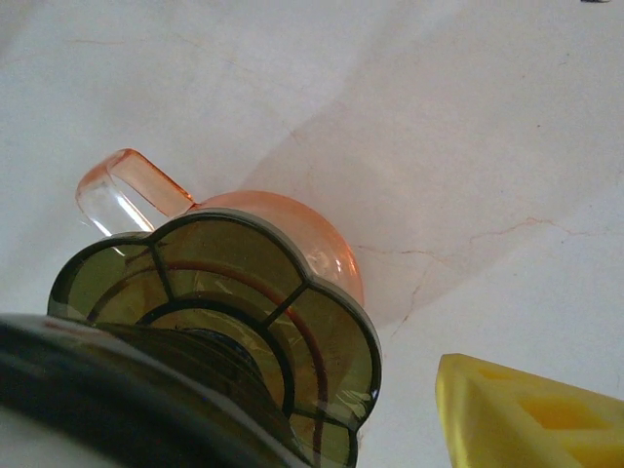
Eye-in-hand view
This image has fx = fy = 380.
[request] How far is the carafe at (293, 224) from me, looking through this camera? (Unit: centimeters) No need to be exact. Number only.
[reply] 18
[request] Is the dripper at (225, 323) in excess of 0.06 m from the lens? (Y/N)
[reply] Y
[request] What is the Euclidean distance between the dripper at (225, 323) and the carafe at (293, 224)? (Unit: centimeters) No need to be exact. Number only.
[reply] 9
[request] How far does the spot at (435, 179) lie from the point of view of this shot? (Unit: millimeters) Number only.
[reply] 181
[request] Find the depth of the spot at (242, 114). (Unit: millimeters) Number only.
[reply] 182
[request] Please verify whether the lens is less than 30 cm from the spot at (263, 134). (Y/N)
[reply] Y
